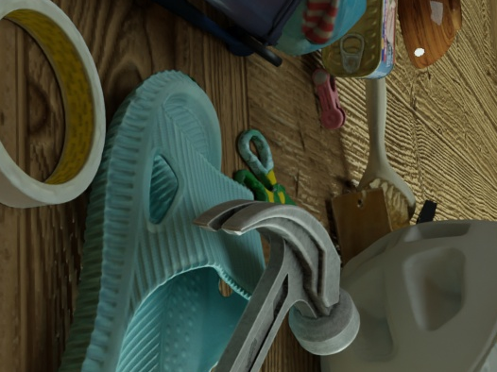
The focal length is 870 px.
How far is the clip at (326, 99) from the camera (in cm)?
78.9
